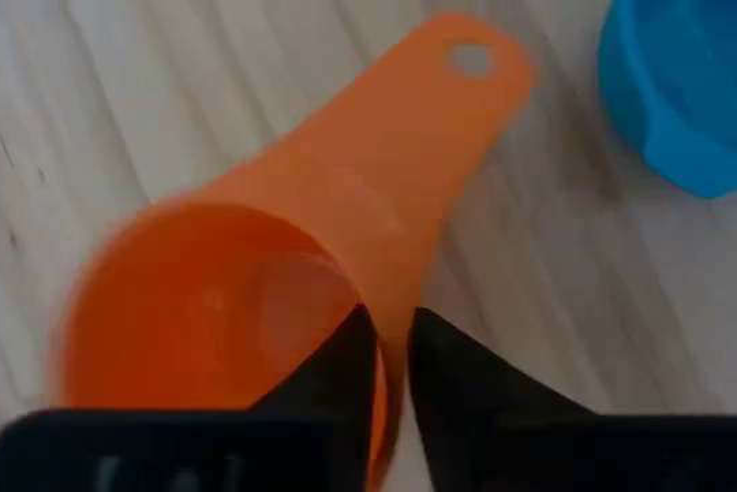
need to line up on the orange cup at x=272, y=274, how much each way
Left: 37 mm, then up: 1 mm.
Forward gap along the tool axis between gripper tips and the orange cup at x=272, y=274?
Around 30 mm.
